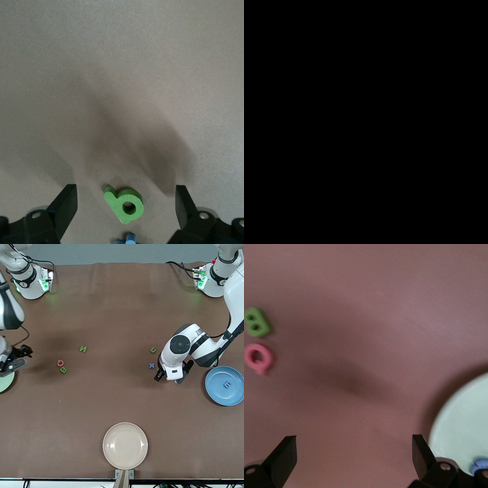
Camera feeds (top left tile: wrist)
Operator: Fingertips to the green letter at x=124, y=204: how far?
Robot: 0.5 cm.
